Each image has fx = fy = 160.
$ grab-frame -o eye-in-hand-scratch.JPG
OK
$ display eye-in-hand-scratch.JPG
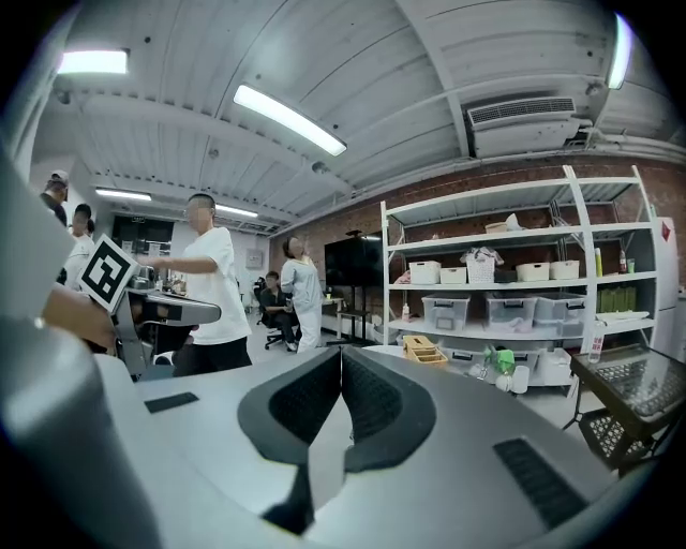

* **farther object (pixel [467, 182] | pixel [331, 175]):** Pixel [331, 175]
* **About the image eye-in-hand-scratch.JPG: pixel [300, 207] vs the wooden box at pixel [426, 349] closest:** The wooden box at pixel [426, 349]
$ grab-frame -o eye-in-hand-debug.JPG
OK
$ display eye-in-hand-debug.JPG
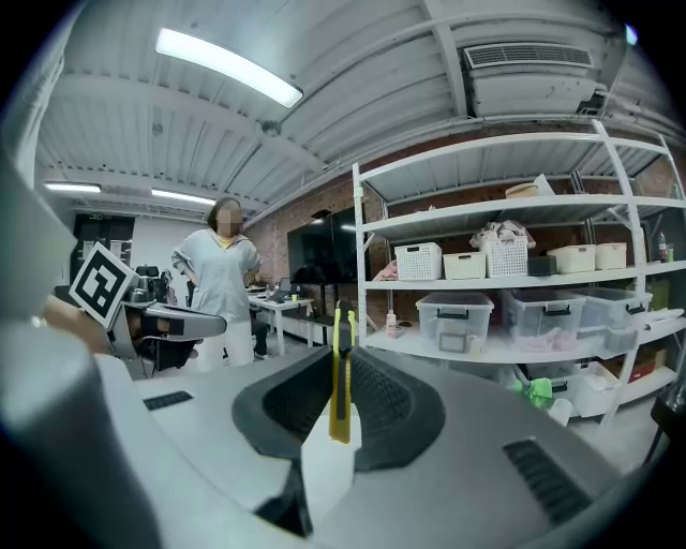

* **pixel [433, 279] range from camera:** 0.88 meters
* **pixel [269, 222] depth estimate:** 3.42 meters
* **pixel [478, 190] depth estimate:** 1.15 meters
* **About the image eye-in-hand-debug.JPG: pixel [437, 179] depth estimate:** 1.17 meters
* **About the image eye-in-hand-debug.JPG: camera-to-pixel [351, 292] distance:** 2.07 meters
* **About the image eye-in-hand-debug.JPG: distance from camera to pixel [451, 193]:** 1.31 meters
